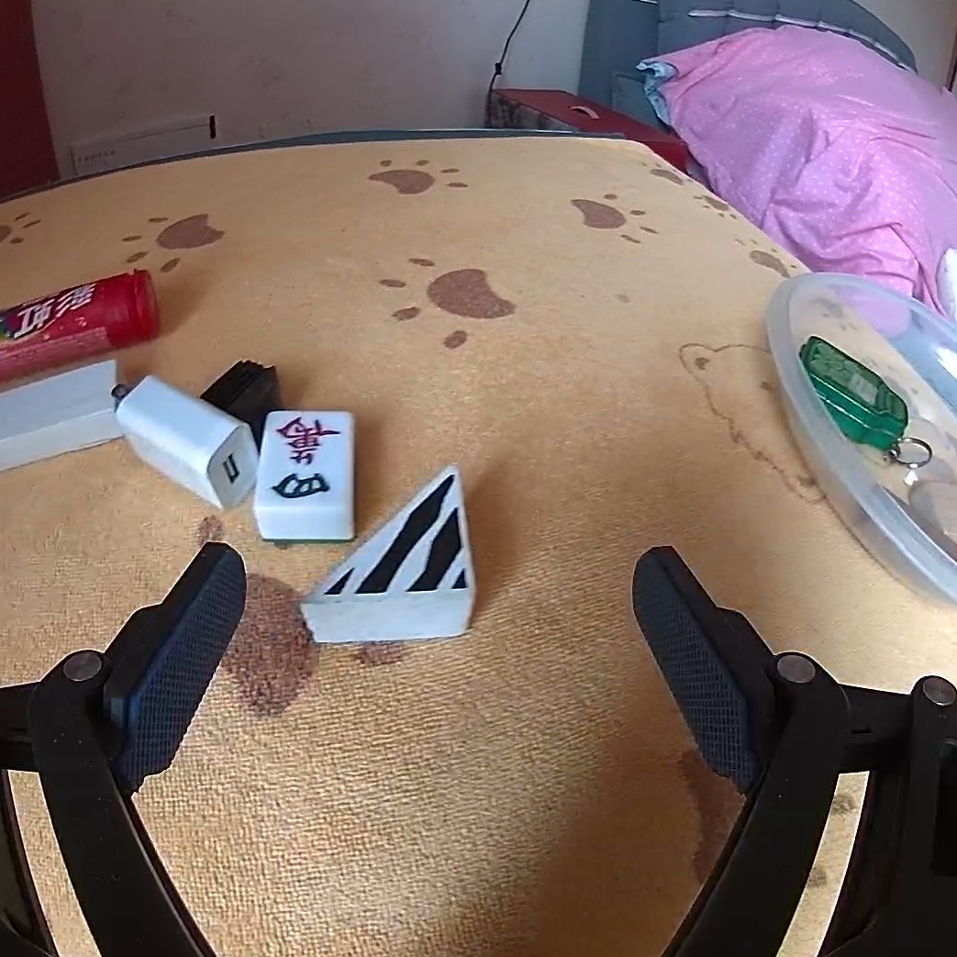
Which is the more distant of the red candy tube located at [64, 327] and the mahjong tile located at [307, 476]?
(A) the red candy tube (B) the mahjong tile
A

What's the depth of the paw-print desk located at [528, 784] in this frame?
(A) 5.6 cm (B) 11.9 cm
B

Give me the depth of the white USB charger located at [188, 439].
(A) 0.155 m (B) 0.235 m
A

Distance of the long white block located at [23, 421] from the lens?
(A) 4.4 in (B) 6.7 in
B

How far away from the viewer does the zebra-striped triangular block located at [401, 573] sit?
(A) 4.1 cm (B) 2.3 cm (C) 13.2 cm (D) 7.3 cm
C

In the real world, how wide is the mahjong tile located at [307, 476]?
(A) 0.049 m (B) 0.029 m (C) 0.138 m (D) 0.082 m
B

